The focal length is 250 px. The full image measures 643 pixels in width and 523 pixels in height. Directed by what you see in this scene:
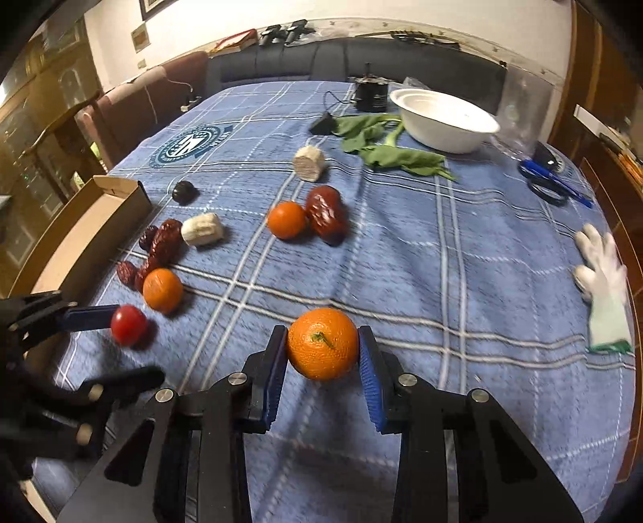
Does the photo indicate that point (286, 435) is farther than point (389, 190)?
No

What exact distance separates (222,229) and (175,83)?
5.487 ft

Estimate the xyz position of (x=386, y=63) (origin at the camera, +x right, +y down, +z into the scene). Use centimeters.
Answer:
(30.2, -92.4, 80.1)

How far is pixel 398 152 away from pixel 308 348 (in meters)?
0.220

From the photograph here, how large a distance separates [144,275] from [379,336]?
0.588 ft

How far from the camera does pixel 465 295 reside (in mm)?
149

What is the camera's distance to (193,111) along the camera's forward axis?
0.438 metres

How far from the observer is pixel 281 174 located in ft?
0.795

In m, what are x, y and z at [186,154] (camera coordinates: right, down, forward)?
(-0.203, -0.174, 0.309)

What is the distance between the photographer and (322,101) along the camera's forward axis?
0.382 meters

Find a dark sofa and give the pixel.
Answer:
(402,60)

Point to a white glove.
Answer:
(603, 282)

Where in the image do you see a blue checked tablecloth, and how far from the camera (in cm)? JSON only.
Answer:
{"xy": [402, 258], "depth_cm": 17.0}

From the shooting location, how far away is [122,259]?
7.76 inches

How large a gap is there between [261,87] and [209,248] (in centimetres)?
50.5

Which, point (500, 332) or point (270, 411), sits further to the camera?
point (500, 332)

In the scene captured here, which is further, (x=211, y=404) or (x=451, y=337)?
(x=451, y=337)

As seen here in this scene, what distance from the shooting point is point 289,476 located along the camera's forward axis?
0.098 meters

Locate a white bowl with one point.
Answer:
(446, 121)

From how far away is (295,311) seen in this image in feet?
0.512

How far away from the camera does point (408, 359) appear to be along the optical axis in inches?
5.19
